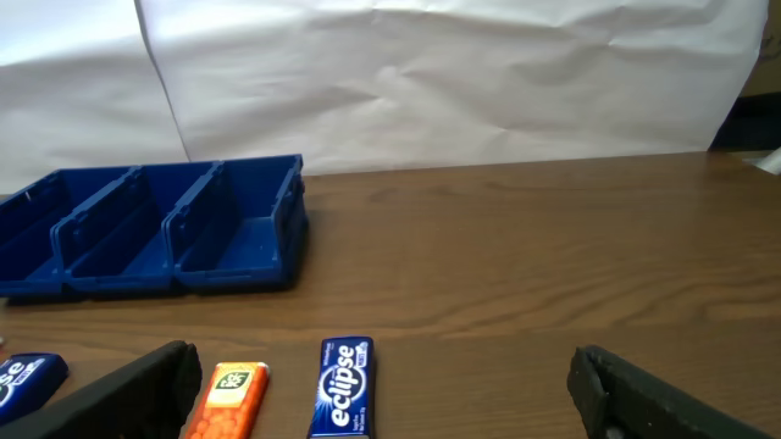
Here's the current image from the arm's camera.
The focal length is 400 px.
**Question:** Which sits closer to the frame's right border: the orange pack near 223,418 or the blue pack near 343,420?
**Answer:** The blue pack

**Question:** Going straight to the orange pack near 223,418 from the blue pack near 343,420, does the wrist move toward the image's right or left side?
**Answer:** Left

